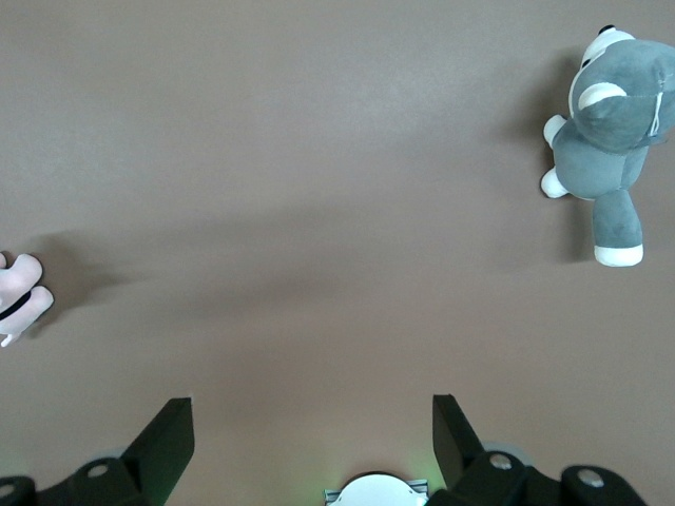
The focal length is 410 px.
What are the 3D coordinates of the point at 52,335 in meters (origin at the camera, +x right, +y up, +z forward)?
(-0.468, -0.132, 0.657)

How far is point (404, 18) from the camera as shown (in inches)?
20.81

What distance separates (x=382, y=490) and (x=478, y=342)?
0.303 meters

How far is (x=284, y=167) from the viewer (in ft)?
1.908

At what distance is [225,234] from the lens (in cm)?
60.8

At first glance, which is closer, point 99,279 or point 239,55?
point 239,55

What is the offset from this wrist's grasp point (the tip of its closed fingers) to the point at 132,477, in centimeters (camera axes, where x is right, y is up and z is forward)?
(-4.5, 0.0, -5.5)

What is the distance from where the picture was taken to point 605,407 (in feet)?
2.183

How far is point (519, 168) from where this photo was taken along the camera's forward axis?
57.3 centimetres

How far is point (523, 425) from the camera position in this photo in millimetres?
678

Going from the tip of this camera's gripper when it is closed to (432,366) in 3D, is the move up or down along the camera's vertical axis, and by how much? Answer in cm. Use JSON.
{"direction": "down", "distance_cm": 12.0}

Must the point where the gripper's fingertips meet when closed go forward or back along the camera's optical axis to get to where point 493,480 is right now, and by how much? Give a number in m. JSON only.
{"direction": "back", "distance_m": 0.067}

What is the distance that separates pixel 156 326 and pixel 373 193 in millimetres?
402

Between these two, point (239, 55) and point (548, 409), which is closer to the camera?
point (239, 55)

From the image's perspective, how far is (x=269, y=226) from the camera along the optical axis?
0.604 meters

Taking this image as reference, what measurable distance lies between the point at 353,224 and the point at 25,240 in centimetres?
50.2

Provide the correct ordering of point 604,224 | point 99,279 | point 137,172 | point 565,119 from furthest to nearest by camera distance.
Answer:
point 99,279
point 137,172
point 565,119
point 604,224

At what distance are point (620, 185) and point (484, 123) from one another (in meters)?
0.184

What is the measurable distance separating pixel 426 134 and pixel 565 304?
0.337m

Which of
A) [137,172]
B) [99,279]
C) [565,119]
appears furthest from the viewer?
[99,279]

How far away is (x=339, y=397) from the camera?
0.674 m

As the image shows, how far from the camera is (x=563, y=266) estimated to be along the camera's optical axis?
60.7cm

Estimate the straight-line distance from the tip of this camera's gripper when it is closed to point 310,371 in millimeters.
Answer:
517

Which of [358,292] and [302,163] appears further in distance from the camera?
[358,292]

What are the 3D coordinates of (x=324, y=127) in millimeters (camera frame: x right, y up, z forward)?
(-22, 177, 566)

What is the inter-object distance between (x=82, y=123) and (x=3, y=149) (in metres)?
0.126

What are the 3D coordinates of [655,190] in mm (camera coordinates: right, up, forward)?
(448, 92, 574)
